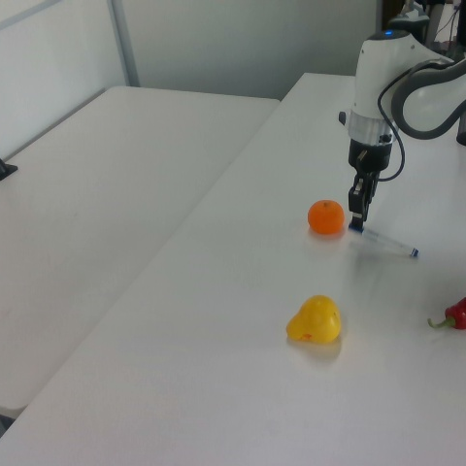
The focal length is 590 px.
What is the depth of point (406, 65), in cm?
95.6
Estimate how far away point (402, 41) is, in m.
0.936
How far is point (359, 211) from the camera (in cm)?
108.1
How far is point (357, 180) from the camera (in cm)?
106.2
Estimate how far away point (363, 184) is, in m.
1.059
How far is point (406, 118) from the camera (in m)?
0.891
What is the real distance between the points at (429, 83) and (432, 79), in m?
0.008
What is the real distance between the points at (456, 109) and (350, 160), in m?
0.239
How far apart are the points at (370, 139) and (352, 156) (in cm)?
5.5
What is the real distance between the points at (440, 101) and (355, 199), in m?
0.254
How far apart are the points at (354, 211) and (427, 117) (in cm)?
26.3
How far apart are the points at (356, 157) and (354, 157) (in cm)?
0.4
